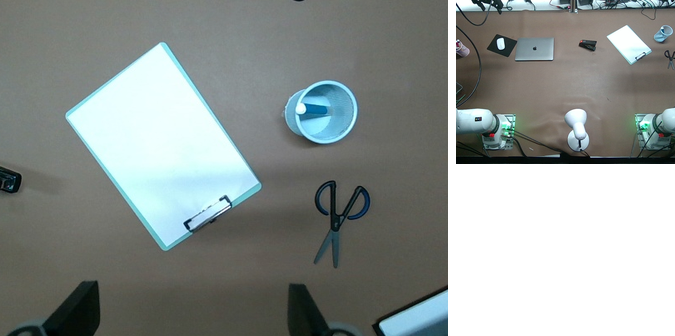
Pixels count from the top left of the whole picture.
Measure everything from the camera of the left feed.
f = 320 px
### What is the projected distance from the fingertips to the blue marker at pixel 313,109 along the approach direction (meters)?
0.327 m

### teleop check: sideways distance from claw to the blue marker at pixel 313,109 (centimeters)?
right by 15.4 cm

